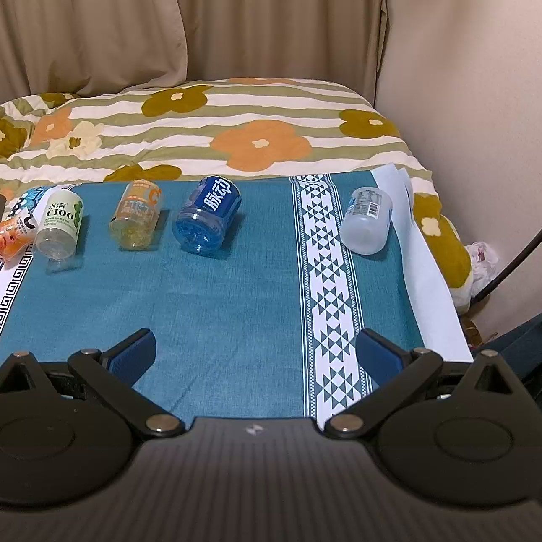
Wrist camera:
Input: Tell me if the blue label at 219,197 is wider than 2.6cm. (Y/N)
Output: Y.
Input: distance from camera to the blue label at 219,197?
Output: 38.8cm.
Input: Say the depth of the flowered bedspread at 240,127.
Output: 94.3cm.
